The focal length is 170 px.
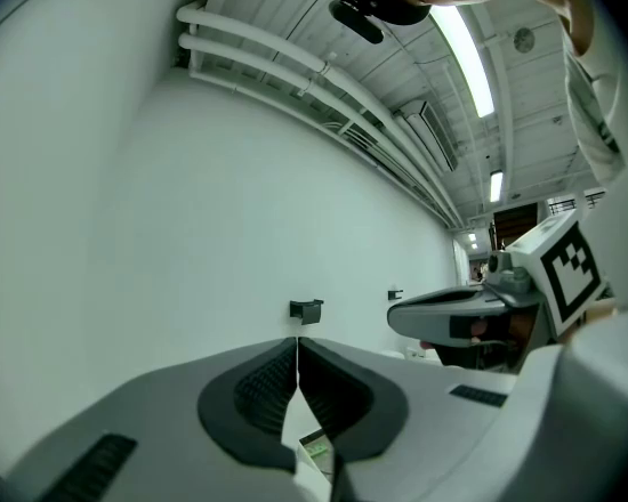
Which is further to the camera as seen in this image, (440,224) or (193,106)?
(440,224)

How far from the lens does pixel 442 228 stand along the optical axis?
3.78 m

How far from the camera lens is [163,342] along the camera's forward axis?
53.8 cm

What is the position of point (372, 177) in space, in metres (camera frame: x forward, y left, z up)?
(1.890, -0.692, 0.852)

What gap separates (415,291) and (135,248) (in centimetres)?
269.7

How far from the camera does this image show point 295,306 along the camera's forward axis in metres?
0.94

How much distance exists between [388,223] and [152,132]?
2198 millimetres

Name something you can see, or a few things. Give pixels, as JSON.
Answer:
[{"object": "lit strip light", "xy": [468, 47]}]

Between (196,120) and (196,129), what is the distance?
0.09 meters

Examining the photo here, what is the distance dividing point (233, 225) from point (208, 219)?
13.3 centimetres

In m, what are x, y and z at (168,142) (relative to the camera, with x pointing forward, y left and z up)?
(0.663, 0.786, 0.619)

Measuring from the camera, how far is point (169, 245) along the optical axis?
631 millimetres

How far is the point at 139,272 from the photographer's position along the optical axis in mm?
530

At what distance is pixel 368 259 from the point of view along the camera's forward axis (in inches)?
59.77

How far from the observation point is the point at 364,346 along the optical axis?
132.5cm

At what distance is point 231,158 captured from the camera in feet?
2.92

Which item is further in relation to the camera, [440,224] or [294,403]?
[440,224]

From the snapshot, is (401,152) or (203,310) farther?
(401,152)
